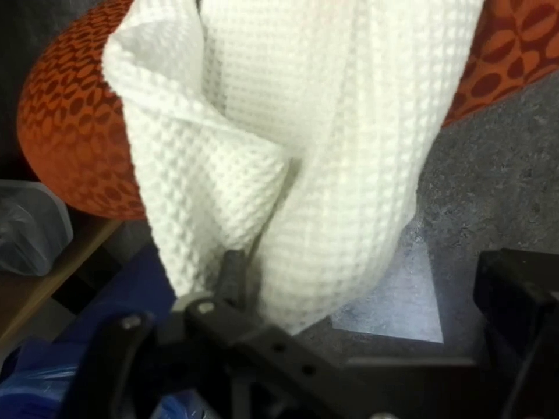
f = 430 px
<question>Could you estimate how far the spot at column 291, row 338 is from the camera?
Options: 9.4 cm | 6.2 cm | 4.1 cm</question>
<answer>9.4 cm</answer>
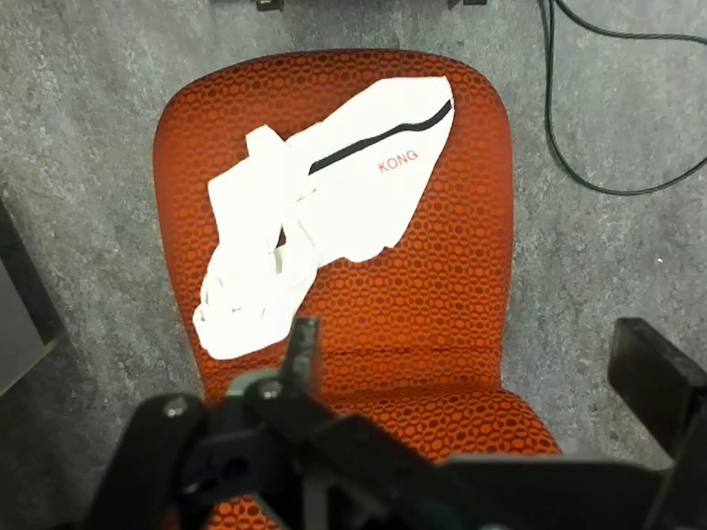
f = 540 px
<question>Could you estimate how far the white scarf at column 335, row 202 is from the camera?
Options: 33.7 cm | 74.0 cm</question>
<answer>74.0 cm</answer>
